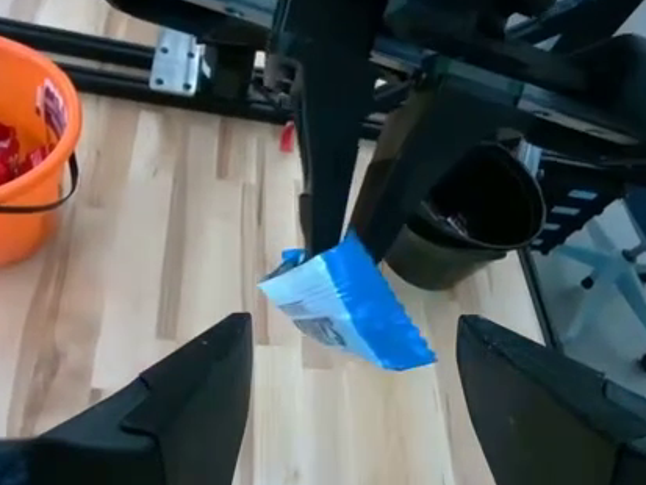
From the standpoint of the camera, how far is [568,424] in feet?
0.225

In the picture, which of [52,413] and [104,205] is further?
[104,205]

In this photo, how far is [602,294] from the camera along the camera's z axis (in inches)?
66.72

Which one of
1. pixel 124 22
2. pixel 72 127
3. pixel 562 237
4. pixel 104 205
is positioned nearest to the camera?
pixel 72 127

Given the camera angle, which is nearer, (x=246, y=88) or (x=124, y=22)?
(x=246, y=88)

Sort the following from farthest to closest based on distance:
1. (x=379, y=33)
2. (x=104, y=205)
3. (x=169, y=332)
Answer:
(x=104, y=205) → (x=169, y=332) → (x=379, y=33)

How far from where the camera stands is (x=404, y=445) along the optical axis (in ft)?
1.458

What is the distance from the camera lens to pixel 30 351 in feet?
1.291

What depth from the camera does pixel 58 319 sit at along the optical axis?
1.353 ft

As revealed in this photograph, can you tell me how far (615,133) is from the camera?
153 millimetres

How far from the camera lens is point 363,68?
0.435 ft

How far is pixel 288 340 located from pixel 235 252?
0.102 meters

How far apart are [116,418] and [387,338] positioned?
0.064 m

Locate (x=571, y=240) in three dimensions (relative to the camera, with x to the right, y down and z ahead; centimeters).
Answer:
(86.4, -0.8, 177.6)

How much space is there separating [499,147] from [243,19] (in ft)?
1.399

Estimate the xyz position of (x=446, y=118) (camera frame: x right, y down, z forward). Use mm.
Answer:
(33, -34, 139)

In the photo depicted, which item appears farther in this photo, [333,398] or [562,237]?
[562,237]

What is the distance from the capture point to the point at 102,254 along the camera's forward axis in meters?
0.455

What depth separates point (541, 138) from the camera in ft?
0.615

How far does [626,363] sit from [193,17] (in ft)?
6.208

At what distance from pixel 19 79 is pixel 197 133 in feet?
0.640

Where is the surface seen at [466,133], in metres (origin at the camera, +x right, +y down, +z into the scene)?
(0.040, -0.030, 0.142)

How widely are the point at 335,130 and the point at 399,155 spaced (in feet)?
0.066
